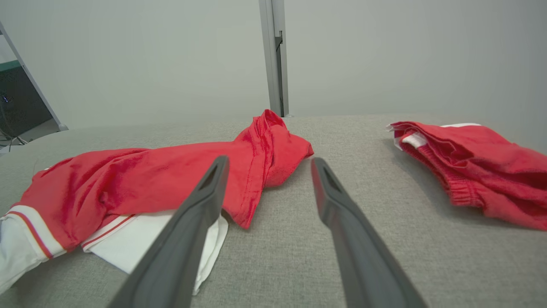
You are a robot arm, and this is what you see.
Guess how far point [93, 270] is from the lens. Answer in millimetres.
177
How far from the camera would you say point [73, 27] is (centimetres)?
66.0
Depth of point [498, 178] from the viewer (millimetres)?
174
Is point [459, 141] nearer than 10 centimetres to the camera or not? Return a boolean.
false
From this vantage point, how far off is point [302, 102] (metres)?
0.701
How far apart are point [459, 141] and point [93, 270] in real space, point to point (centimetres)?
34.6
